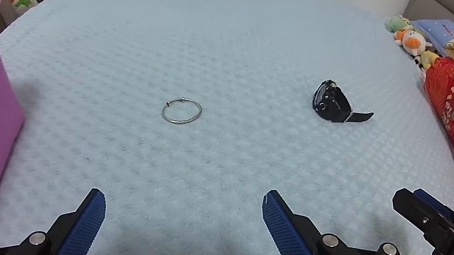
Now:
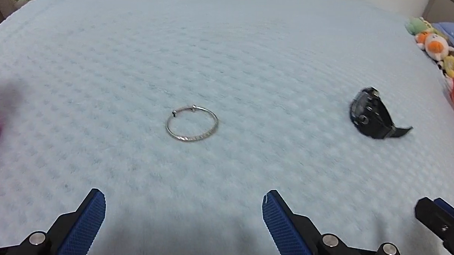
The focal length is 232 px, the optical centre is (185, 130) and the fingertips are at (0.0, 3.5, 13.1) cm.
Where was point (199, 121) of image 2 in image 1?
[187, 109]
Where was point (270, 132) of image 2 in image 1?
[242, 117]
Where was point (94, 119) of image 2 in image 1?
[106, 110]
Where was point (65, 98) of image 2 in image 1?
[79, 94]
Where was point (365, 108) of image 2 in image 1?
[323, 96]
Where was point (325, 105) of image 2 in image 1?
[290, 96]
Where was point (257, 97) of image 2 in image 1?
[232, 91]
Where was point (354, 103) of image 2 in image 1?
[316, 93]
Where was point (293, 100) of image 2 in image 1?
[262, 92]
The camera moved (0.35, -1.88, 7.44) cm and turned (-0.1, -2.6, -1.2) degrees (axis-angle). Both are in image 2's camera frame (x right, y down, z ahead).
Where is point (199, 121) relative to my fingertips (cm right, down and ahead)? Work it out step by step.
In image 1: (187, 109)
Lens distortion: small
Corrected for the turn = (187, 109) rotated by (0.1, 2.6, 1.2) degrees = (198, 109)
Shift in y = 109 - 121 = -12 px
Pixels from centre = 109 - 130 = -21 px
Depth = (focal length * move down - pixels from centre * move ahead) / shift = (232 * (-1.88) - (-21) * 7.44) / (-12) = (-436.16 - (-156.24)) / (-12) = -279.92 / (-12) = 23.3 cm
Right of the camera = (x - centre x) * depth / focal length = (199 - 185) * 23.3 / 232 = 1.4 cm
Down from the camera = (y - centre y) * depth / focal length = (121 - 130) * 23.3 / 232 = -0.9 cm
From the fingertips = (right, down, depth) - fingertips = (1.4, -0.9, 23.3) - (0.0, 3.5, 13.1) = (1.4, -4.4, 10.2) cm
Between the fingers? no
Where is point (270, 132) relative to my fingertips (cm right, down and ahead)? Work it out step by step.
In image 1: (242, 117)
Lens distortion: too large to triangulate
Depth ≈ 23.0 cm
Right of the camera ≈ 8.9 cm
Down from the camera ≈ 0.3 cm
From the fingertips = (right, down, depth) - fingertips = (8.9, 0.3, 23.0) - (0.0, 3.5, 13.1) = (8.9, -3.2, 9.9) cm
Between the fingers? no
